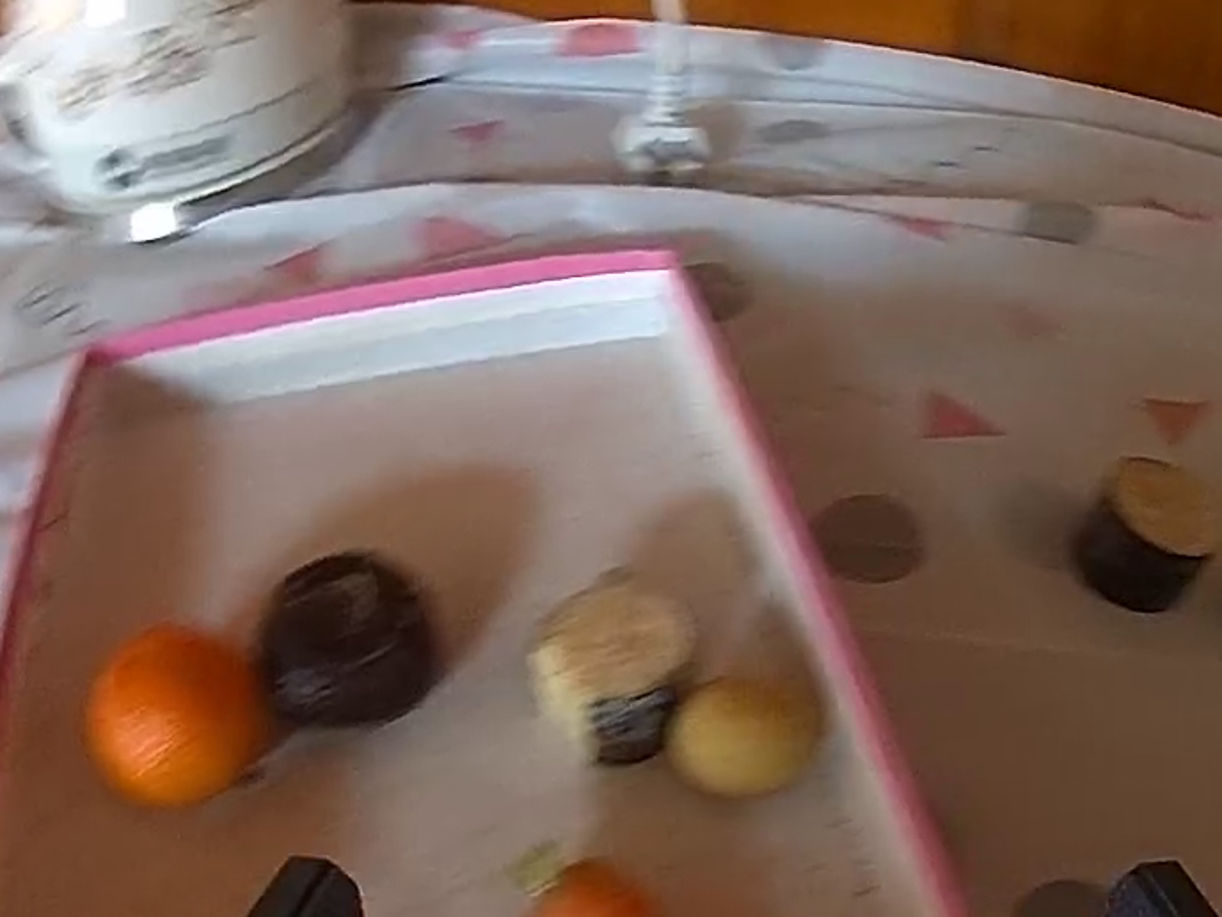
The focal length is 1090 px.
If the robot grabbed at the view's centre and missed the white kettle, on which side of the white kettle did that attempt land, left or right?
Right
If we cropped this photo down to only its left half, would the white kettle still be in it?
Yes
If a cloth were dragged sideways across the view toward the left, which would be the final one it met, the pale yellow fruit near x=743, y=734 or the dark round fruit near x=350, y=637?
The dark round fruit
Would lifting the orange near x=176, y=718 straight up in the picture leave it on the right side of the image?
No
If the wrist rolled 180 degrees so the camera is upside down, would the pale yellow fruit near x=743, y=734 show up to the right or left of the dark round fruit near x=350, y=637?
Left
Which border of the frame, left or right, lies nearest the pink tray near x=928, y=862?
Right
